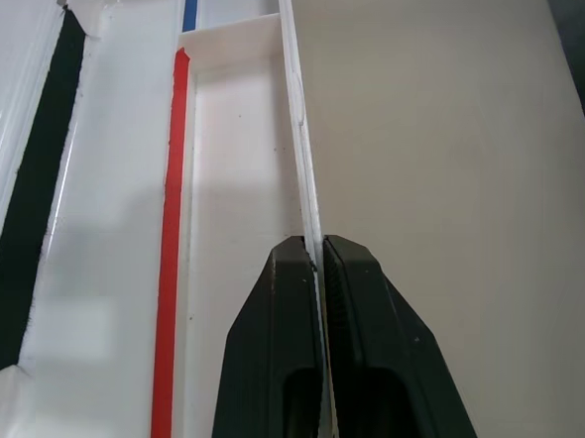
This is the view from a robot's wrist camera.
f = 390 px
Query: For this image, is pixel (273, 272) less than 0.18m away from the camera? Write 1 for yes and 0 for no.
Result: 1
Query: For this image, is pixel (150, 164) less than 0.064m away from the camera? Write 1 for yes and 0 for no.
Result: 0
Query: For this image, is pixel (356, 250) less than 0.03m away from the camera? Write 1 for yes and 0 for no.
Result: 0
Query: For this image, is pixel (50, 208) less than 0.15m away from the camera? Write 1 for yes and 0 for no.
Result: 1
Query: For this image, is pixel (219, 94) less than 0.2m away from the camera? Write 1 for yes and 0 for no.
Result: 1
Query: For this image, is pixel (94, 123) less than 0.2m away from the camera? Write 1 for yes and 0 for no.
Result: 1
